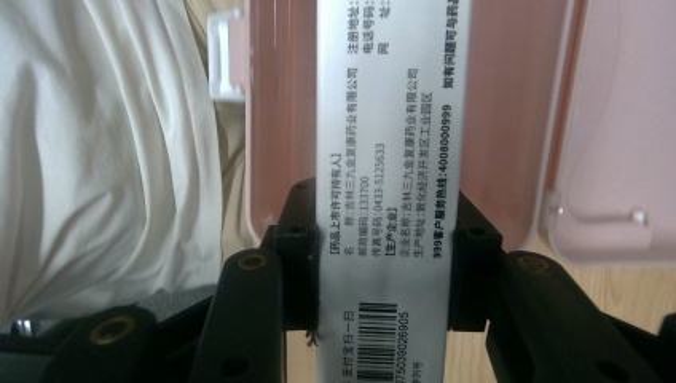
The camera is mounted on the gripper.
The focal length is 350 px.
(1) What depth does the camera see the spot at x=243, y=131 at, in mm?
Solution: I'd estimate 364 mm.
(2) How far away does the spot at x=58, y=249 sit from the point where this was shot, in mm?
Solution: That's 286 mm.
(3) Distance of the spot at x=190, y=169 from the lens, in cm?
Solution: Approximately 33.6 cm.
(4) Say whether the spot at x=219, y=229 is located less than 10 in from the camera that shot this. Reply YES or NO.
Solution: NO
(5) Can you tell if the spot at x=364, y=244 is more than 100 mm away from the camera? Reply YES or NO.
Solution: NO
